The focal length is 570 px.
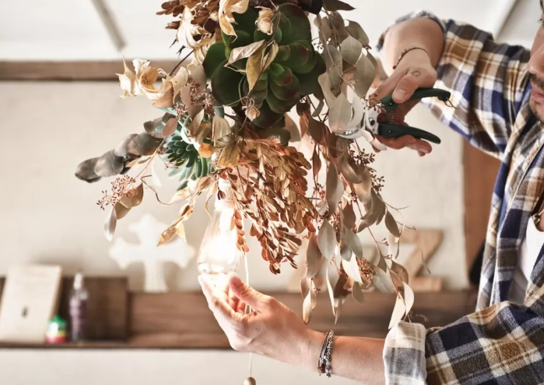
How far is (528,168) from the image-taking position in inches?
41.2

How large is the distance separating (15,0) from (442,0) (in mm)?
1400

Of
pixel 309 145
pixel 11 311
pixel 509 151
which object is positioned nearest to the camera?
pixel 309 145

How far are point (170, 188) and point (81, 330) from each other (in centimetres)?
67

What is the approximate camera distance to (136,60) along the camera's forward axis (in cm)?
56

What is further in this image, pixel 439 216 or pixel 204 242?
pixel 439 216

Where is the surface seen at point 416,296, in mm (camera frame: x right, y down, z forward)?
(581, 418, 2291)

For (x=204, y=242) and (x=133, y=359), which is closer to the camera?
(x=204, y=242)

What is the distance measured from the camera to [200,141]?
53 centimetres

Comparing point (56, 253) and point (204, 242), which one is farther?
point (56, 253)

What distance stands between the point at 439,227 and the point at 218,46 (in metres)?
2.01

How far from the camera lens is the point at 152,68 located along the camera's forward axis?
0.54 meters

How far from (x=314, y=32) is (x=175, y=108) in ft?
5.70

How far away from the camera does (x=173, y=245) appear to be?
2.37m

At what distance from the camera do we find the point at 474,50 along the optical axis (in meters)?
1.09

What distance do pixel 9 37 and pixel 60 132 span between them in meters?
0.42

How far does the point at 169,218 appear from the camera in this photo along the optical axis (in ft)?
7.93

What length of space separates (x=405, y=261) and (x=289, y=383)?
0.69 m

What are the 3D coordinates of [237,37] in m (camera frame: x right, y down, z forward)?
(-0.03, -0.14, 0.53)

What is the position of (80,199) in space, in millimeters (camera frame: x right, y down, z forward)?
(-814, 32, 2437)

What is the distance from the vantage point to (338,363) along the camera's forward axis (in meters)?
0.71

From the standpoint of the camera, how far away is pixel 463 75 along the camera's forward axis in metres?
1.10

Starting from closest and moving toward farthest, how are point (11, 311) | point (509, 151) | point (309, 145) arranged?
point (309, 145) → point (509, 151) → point (11, 311)
